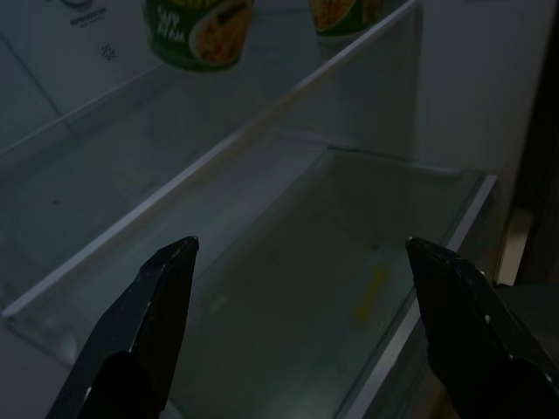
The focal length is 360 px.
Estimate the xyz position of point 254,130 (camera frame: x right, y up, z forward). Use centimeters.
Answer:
(-1.8, 5.0, 23.0)

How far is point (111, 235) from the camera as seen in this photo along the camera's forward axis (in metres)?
0.181

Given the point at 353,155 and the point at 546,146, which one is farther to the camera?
the point at 353,155

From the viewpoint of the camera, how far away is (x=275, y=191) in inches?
22.54

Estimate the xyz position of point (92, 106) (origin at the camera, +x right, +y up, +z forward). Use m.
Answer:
(-0.228, 0.122, 0.424)

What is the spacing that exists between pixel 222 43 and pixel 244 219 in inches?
13.39

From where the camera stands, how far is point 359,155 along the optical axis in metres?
0.558

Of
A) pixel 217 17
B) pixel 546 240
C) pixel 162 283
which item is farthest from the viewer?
pixel 546 240

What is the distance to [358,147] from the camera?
1.798 feet

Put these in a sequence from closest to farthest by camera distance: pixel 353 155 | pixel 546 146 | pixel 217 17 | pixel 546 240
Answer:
pixel 217 17
pixel 546 146
pixel 546 240
pixel 353 155

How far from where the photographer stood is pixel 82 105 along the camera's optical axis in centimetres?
41.7

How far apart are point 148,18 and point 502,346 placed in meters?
0.241

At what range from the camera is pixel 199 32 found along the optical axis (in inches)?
8.43

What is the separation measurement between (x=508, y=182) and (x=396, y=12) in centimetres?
24.7

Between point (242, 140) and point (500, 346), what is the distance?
186mm

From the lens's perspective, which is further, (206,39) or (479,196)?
(479,196)

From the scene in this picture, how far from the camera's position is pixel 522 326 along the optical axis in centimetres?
6.9

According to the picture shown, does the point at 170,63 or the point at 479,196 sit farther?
the point at 479,196

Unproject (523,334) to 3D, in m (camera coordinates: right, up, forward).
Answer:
(0.045, -0.024, 0.066)

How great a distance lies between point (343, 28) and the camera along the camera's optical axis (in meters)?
0.315

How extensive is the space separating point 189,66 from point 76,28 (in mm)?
254

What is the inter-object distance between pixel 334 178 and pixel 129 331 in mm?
528

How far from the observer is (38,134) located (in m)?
0.394
